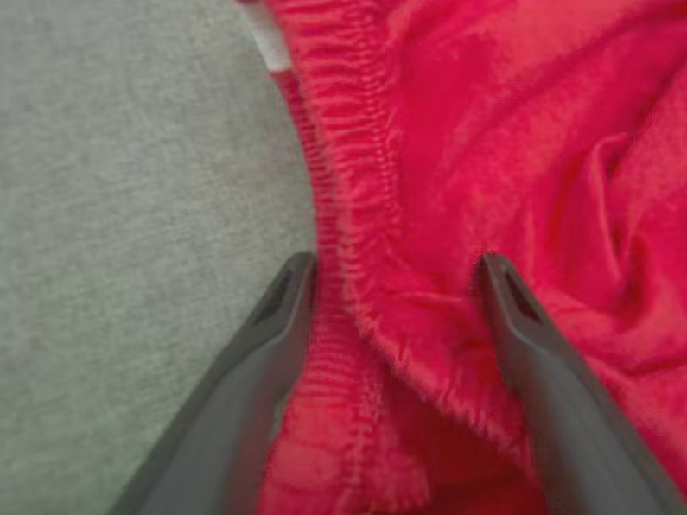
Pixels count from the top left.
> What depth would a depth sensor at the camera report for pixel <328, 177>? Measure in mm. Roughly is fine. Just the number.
90
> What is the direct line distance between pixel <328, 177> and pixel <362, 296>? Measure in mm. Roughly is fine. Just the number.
26
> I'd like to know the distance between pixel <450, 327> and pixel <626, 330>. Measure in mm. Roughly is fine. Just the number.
41
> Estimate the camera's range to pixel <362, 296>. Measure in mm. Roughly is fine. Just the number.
89
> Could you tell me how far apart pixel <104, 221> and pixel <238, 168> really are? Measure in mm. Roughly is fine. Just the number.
31
